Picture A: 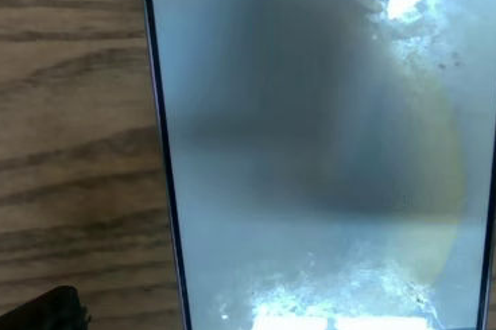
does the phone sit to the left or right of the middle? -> right
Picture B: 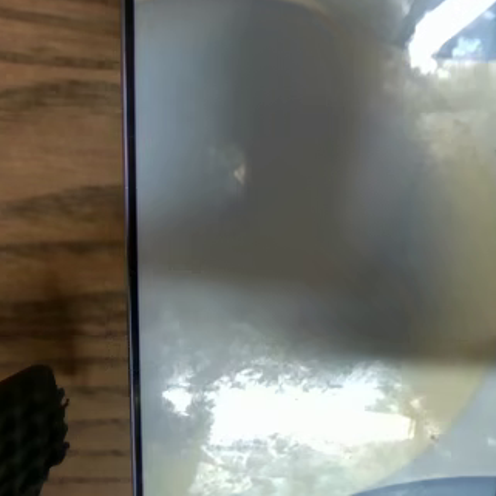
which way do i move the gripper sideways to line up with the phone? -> right
